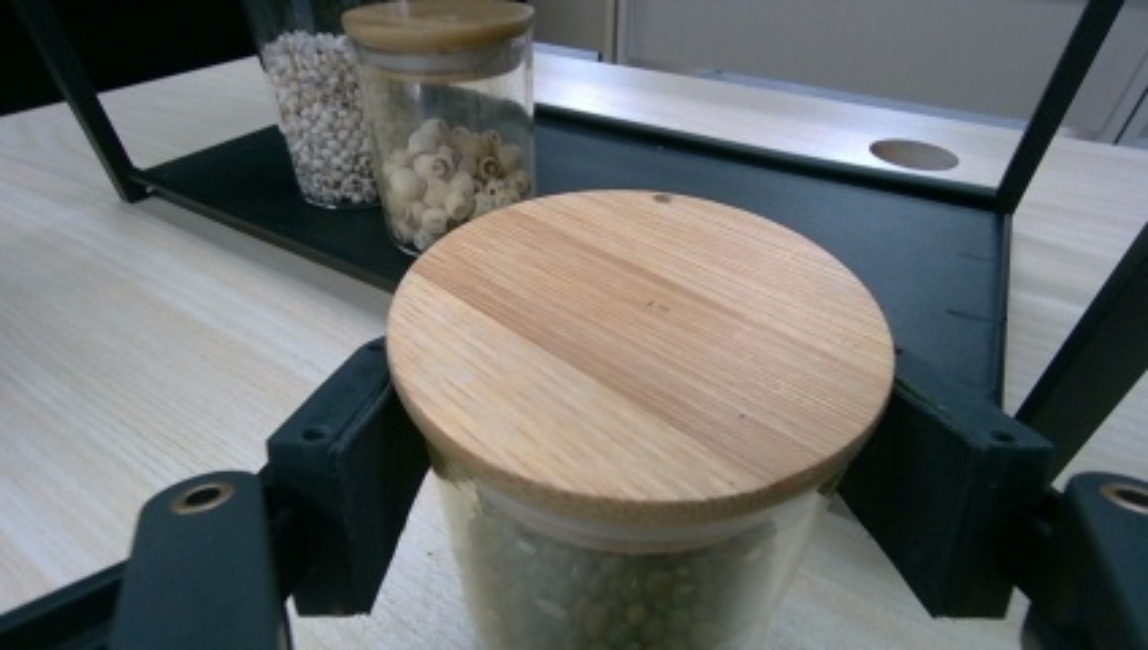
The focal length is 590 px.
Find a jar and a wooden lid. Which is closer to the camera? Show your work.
Jar: pixel (439, 47), depth ≈ 21.4 cm
Wooden lid: pixel (640, 345), depth ≈ 7.7 cm
Comparison: 7.7 < 21.4
Answer: wooden lid
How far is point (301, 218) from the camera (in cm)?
29.6
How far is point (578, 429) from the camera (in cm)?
6.6
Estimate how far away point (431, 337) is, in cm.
7.8
